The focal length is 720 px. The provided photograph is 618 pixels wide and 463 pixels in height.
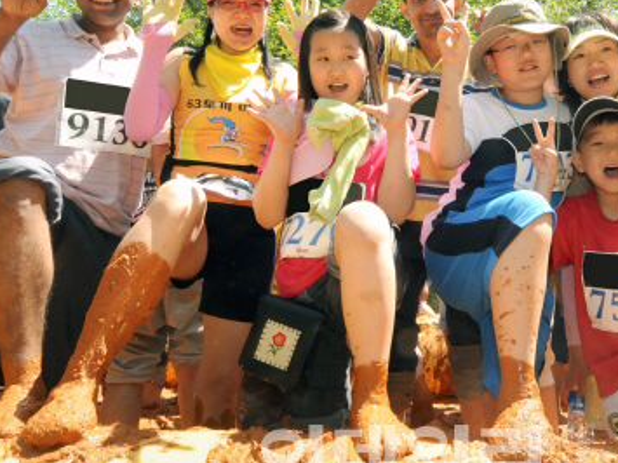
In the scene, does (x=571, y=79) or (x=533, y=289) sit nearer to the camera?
(x=533, y=289)

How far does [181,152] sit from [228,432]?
118 centimetres

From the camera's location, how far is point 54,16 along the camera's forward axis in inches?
664

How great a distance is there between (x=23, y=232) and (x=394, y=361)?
4.82 ft

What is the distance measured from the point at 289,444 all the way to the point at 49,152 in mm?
1688

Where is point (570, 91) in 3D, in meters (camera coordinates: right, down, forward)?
(1.13, -0.61, 3.00)

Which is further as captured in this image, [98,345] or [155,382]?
[155,382]

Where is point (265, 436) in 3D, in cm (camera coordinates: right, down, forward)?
(-12, 61, 221)

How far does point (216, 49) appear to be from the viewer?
319 cm

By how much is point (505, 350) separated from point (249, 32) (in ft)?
5.90

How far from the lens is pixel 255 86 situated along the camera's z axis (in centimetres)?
308

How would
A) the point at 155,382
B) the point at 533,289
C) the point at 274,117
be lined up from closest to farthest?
the point at 533,289 < the point at 274,117 < the point at 155,382

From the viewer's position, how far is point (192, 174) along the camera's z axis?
293cm

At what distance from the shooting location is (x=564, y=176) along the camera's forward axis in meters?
2.80

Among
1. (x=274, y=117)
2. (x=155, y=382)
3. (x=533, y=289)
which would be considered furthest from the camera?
(x=155, y=382)

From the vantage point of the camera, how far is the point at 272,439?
2.17m

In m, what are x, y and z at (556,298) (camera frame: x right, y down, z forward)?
(1.10, 0.30, 3.13)

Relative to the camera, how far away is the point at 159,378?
506cm

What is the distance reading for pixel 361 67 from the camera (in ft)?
9.02

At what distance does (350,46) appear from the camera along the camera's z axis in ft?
9.00

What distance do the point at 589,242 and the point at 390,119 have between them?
0.95 m

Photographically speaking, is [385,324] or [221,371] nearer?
[385,324]

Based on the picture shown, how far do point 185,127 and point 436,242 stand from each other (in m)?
1.14
